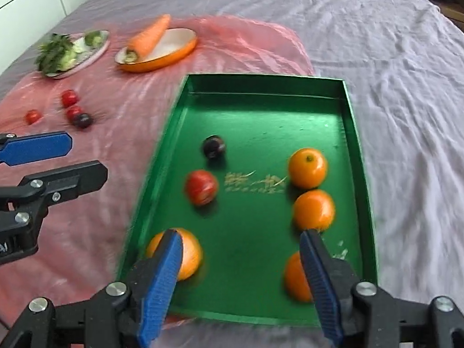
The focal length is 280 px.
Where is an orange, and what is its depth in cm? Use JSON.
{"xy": [307, 164], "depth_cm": 26.0}
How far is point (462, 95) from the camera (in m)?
0.35
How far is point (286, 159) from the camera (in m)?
0.31
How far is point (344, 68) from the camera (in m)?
0.42
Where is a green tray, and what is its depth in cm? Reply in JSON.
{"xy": [265, 118], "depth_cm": 35.5}
